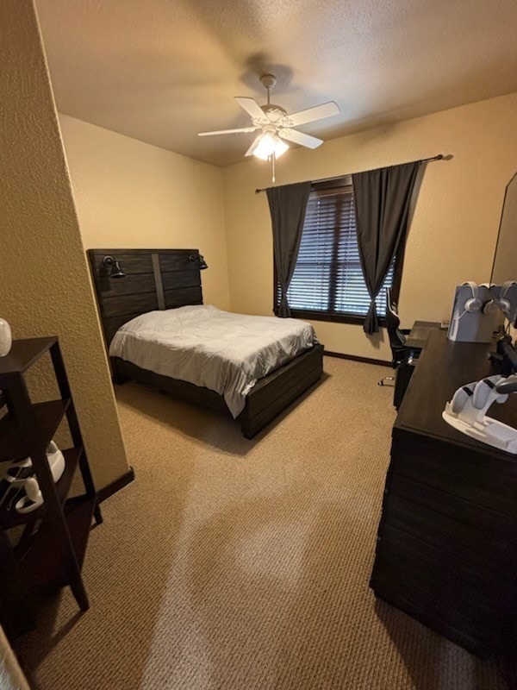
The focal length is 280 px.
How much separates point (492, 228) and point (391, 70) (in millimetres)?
1710

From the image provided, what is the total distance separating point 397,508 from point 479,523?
23cm

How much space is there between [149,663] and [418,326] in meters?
3.08

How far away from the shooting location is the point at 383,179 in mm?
3027

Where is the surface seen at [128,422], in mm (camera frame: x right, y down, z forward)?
(-1156, 687, 2477)

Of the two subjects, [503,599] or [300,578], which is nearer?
[503,599]

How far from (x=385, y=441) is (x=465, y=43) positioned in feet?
8.97

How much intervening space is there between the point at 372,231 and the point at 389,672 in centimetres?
343

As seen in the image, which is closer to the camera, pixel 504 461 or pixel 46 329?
pixel 504 461

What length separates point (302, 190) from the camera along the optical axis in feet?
11.6

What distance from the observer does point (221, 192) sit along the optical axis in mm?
4262

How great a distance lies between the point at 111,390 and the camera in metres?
1.61

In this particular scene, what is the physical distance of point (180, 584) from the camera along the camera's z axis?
125cm

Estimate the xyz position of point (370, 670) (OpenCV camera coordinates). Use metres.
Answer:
(0.40, 1.16, 0.99)

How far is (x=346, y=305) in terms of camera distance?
373 centimetres

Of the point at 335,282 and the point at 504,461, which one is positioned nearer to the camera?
the point at 504,461

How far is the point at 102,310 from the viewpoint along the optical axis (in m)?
2.97

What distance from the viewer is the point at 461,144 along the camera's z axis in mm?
2670

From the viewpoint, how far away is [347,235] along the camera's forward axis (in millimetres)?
3467

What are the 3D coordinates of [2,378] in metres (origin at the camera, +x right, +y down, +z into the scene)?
(-0.79, 0.10, 0.85)

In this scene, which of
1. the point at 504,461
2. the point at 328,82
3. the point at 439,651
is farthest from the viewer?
the point at 328,82

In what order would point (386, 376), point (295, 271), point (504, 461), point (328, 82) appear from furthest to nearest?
point (295, 271), point (386, 376), point (328, 82), point (504, 461)

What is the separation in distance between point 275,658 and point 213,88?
11.3ft
